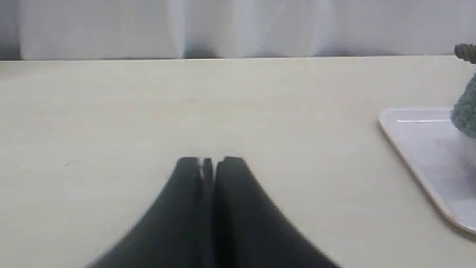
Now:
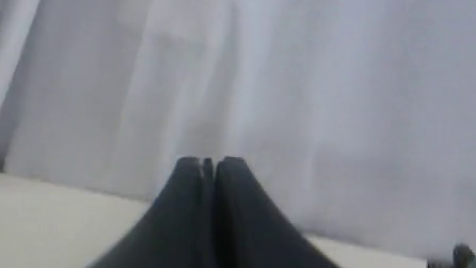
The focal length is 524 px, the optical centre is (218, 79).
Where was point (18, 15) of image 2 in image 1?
out of view
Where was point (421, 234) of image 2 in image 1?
[448, 33]
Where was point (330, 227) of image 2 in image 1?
[355, 47]
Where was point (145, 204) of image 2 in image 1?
[168, 63]
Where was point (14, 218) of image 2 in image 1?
[43, 98]
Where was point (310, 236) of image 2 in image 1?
[336, 60]
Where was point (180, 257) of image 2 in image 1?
on the gripper
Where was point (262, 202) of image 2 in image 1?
on the gripper
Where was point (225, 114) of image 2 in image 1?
out of view
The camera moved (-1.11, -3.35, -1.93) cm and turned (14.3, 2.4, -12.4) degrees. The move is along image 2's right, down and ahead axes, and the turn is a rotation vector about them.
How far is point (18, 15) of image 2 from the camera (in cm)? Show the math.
Match in image 1: out of view, so can't triangulate
Depth ≈ 63.8 cm
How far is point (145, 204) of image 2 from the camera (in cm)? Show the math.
Match in image 1: (168, 63)
Lens distortion: small
With the camera's turn undone = (168, 63) rotated by (-14.3, -2.4, 12.4) degrees = (135, 182)
Disparity in y = 182 - 204 = -22 px
Pixels from centre = 182 - 79 = 103 px
Depth = (focal length * move down - pixels from centre * move ahead) / disparity = (524 * (-3.35) - 103 * (-1.93)) / (-22) = (-1755.4 - (-198.79)) / (-22) = -1556.61 / (-22) = 70.8 cm
